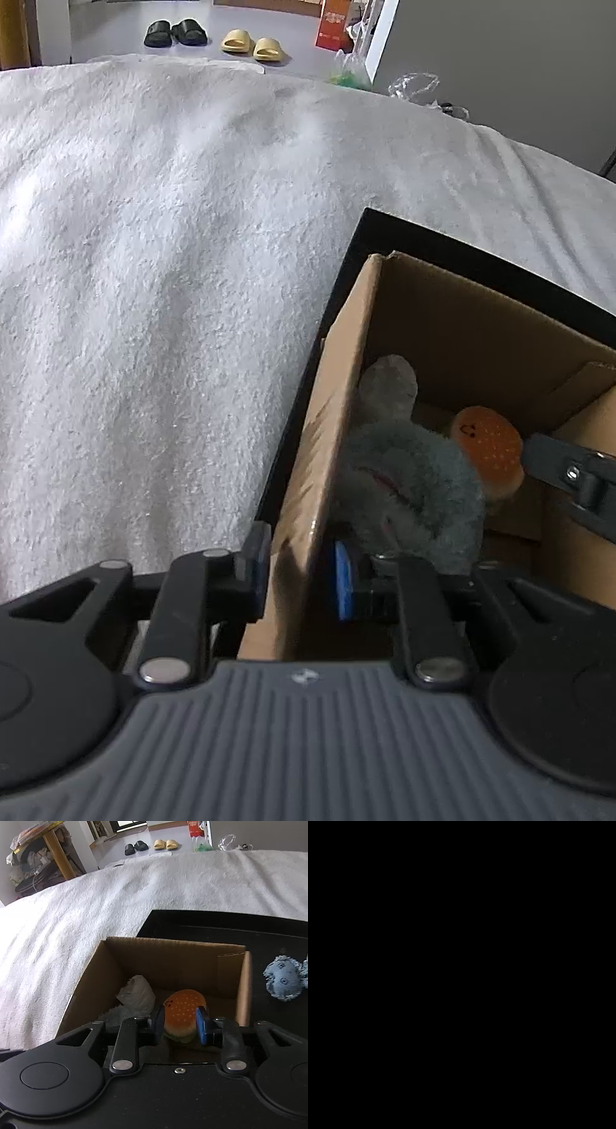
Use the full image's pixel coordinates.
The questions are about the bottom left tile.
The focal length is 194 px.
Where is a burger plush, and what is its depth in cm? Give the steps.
Location: (184, 1012)
Opposite edges: (172, 1040), (190, 989)
Size in pixels = √((190 - 172)² + (1040 - 989)²) = 54 px
Actual size ≈ 5.4 cm
Depth = focal length × actual size / size in pixels = 194 × 5.4 / 54 = 19.4 cm
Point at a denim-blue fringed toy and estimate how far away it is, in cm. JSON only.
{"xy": [283, 982], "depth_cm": 20.1}
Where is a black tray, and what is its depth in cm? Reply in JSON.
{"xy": [291, 937], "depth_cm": 25.0}
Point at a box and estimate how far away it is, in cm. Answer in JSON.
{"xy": [175, 958], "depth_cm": 17.7}
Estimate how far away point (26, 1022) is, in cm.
25.0
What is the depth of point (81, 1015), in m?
0.15
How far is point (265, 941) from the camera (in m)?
0.26
